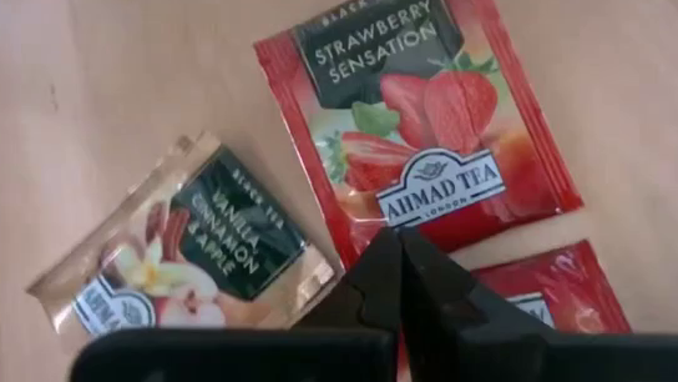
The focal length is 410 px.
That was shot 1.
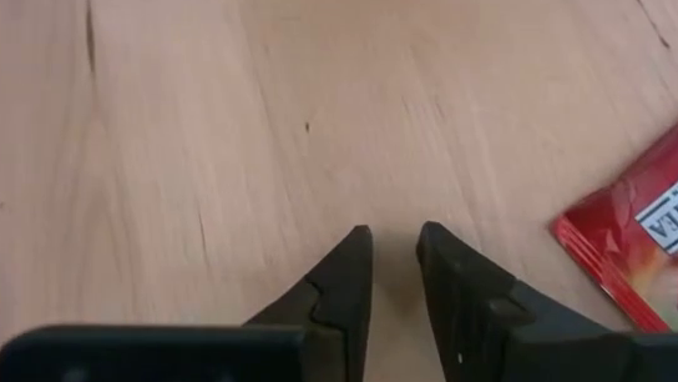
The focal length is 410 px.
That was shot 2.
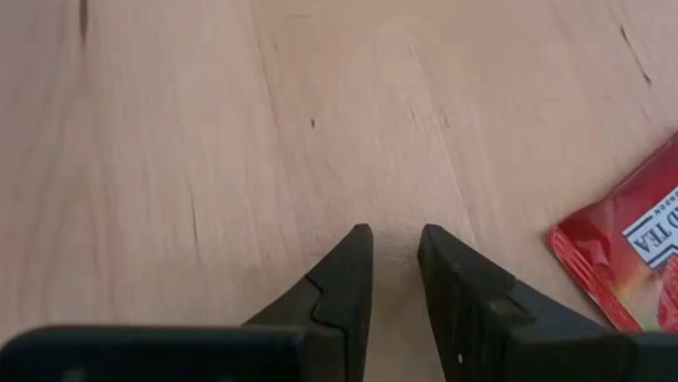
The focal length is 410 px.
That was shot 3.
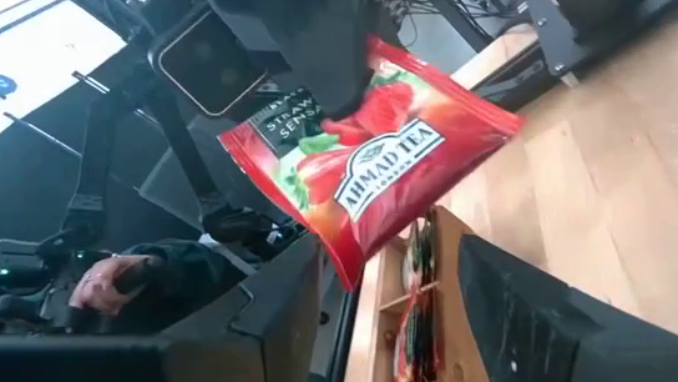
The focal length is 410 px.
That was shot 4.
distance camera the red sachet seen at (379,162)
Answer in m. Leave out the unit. 0.114
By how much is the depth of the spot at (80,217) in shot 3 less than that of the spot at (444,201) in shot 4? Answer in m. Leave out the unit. 0.352
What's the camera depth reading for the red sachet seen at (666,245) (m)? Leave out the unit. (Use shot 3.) 0.100
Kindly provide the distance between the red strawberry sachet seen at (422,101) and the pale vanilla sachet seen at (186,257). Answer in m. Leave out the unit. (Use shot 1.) 0.087
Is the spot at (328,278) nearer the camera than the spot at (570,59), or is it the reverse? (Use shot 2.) spot at (328,278)
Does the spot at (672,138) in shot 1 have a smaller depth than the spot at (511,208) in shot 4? yes
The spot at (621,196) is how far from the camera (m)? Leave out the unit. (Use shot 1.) 0.100
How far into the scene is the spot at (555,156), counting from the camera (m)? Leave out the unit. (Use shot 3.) 0.108
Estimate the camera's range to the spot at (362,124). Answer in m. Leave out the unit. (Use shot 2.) 0.108
